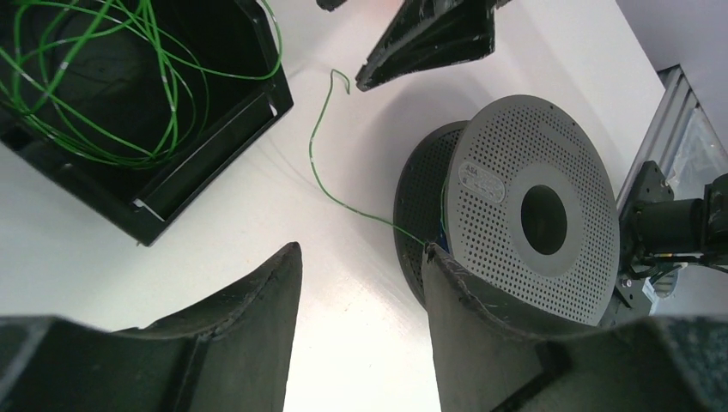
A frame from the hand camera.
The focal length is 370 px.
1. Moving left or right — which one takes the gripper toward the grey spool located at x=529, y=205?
right
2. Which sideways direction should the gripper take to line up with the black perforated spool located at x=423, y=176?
right
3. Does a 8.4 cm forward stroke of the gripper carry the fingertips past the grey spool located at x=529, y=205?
nope
